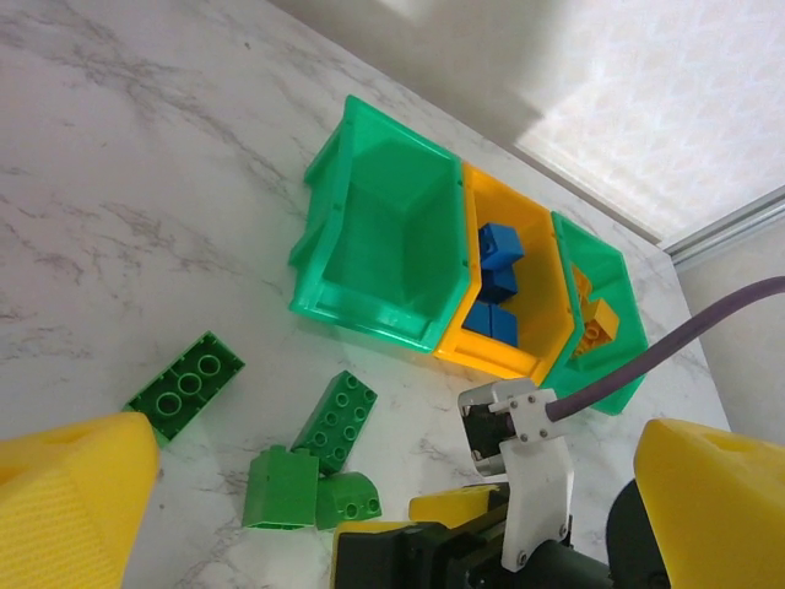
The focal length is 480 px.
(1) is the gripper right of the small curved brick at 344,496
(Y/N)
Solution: Y.
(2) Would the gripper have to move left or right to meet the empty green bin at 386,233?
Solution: Left.
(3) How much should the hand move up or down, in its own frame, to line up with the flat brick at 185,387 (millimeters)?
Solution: Down by 112 mm.
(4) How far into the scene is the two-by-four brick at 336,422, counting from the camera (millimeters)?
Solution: 314 mm.
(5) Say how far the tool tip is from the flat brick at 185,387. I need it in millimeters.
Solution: 219 mm.
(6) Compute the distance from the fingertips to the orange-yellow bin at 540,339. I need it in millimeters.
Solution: 380 mm.
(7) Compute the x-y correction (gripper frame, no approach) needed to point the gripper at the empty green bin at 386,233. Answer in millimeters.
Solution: Left by 11 mm and down by 103 mm.
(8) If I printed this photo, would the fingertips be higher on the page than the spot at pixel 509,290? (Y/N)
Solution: N.
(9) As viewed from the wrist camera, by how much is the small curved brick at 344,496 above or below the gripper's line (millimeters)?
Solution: Down by 179 mm.
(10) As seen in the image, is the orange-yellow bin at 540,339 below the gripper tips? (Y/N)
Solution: N.
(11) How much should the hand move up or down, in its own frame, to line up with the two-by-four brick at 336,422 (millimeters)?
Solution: Down by 156 mm.
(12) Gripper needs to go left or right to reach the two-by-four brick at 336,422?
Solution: Left.
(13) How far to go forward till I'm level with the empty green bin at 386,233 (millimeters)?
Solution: 354 mm.
